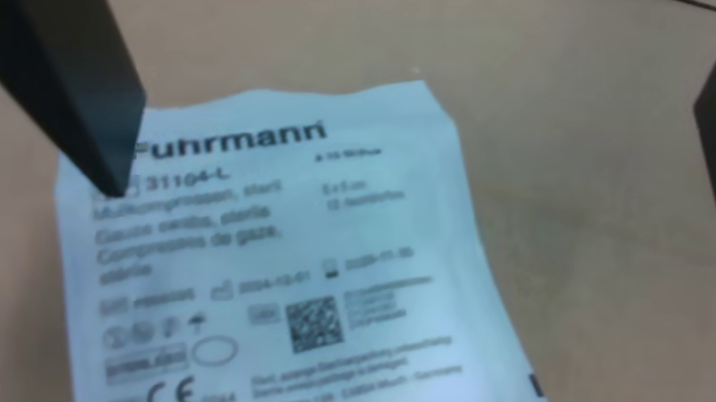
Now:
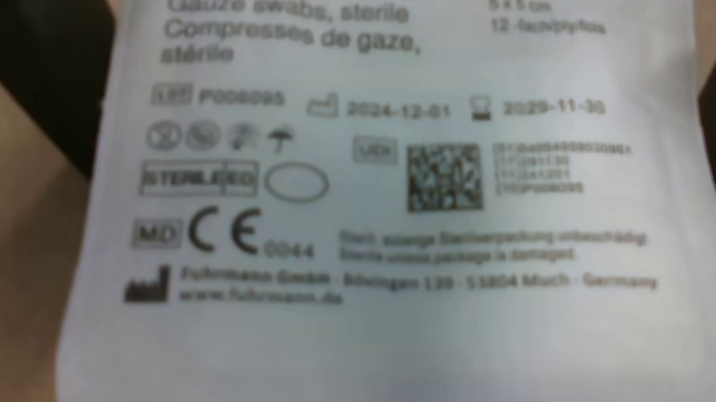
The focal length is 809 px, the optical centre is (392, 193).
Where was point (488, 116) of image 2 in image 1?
[336, 273]
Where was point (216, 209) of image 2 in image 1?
[163, 383]
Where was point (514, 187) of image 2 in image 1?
[361, 321]
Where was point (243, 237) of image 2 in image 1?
[185, 398]
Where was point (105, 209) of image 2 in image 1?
[85, 400]
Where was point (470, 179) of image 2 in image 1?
[332, 321]
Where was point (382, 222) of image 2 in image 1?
[278, 364]
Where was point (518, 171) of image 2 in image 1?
[362, 309]
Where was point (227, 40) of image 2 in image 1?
[145, 258]
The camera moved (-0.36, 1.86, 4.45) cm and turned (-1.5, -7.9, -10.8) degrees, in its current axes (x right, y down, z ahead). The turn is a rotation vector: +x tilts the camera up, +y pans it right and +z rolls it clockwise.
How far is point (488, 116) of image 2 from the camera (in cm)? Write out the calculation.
Match in image 1: (336, 273)
Lens distortion: small
Corrected for the turn = (336, 273) rotated by (1.5, 7.9, 10.8) degrees = (435, 250)
Disparity in y = 250 − 116 = 134 px
Pixels from centre = 250 − 193 = 57 px
Depth = (focal length × move down − pixels from centre × move ahead) / disparity = (809 × 1.86 − 57 × 4.45) / 134 = (1504.74 − 253.65) / 134 = 1251.09 / 134 = 9.3 cm
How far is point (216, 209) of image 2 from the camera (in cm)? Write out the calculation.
Match in image 1: (163, 383)
Lens distortion: small
Corrected for the turn = (163, 383) rotated by (1.5, 7.9, 10.8) degrees = (252, 321)
Disparity in y = 321 − 209 = 112 px
Pixels from centre = 321 − 193 = 128 px
Depth = (focal length × move down − pixels from centre × move ahead) / disparity = (809 × 1.86 − 128 × 4.45) / 112 = (1504.74 − 569.6) / 112 = 935.14 / 112 = 8.3 cm
